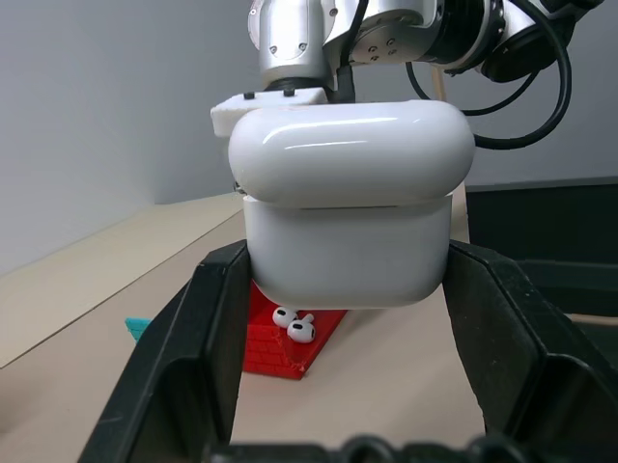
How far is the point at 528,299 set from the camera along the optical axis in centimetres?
6.6

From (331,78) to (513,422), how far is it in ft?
0.735

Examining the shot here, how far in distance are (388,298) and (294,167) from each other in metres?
0.039

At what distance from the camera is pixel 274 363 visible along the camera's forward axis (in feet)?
0.664

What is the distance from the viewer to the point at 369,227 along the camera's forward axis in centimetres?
8.3

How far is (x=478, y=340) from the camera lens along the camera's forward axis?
7.4cm

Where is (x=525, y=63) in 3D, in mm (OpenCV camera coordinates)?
(168, -132, 290)

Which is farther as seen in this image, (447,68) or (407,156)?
(447,68)

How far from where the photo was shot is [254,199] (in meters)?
0.086

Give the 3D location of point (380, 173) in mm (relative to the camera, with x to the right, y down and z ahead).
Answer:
(14, -12, 73)

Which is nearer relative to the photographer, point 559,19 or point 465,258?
point 465,258

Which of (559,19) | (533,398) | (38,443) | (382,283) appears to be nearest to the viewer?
(533,398)

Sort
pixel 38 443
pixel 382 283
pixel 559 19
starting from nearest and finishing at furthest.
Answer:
pixel 382 283, pixel 38 443, pixel 559 19

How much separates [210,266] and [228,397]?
1.03 inches

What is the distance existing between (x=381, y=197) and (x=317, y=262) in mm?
23

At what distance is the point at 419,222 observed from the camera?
0.082 meters

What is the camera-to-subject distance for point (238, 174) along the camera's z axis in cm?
7.7

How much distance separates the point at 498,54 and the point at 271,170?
0.292 metres

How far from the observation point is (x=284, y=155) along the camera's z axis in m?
0.072

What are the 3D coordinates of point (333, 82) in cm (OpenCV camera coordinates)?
(1.7, -10.0, 24.9)

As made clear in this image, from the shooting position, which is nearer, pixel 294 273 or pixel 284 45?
pixel 294 273

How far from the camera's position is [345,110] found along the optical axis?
74mm
